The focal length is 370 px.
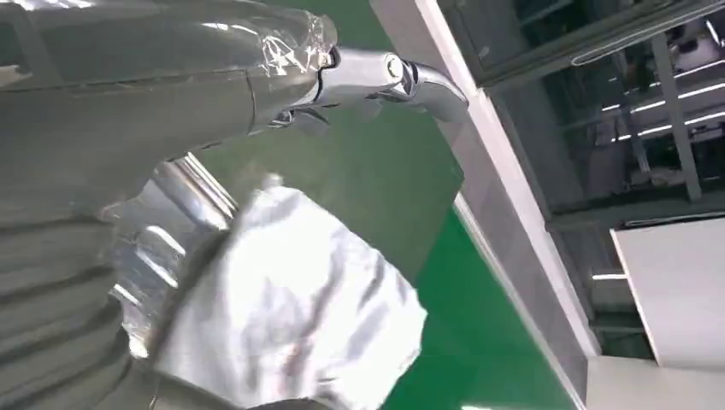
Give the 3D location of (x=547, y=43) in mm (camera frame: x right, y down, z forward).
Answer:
(1104, -1001, 2232)

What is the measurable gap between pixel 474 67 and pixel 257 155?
7.947 feet

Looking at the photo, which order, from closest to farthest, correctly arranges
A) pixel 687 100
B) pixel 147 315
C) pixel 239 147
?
pixel 147 315
pixel 239 147
pixel 687 100

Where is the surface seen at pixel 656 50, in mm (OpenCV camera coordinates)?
(1604, -868, 2014)

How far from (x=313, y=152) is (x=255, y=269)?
0.220 meters

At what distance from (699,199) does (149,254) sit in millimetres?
3085

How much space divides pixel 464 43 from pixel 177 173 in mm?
2534

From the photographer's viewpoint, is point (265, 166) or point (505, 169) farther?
point (505, 169)

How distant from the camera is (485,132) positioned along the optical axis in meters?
2.551

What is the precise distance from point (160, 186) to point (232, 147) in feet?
0.499

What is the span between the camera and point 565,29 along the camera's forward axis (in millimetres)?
2153

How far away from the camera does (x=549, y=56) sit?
2.275 meters

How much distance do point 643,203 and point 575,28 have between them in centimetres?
131.6

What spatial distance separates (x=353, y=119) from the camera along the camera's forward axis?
0.553m

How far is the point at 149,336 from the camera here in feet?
0.834

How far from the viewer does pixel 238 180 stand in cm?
40.0

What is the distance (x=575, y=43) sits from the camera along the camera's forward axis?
215.9cm

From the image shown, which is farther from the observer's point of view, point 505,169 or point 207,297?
point 505,169

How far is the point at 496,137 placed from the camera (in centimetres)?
260.5

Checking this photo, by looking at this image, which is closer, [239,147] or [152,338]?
[152,338]

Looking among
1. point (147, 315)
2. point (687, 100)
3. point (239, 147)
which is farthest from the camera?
point (687, 100)

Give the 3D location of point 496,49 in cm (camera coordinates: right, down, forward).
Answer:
(84.1, -103.5, 238.9)

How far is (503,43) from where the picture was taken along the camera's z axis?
235.4 cm
